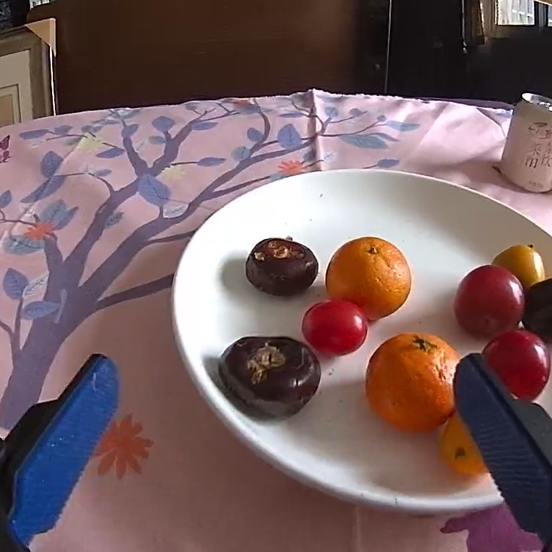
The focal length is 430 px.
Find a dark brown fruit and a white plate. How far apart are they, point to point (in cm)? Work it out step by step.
Dark brown fruit: pixel (269, 376), depth ≈ 17.7 cm
White plate: pixel (447, 229), depth ≈ 30.5 cm
Offset in the image plane ≈ 14.5 cm
Depth offset = 30.5 − 17.7 = 12.8 cm
Total distance = √(offset in the image plane² + depth offset²) = √(14.5² + 12.8²) = 19.3 cm
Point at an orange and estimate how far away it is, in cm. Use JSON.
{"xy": [408, 382], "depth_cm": 16.2}
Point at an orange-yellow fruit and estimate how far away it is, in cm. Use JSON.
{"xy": [458, 448], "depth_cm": 14.5}
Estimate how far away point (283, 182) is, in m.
0.305
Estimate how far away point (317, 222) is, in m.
0.305
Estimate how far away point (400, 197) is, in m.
0.320
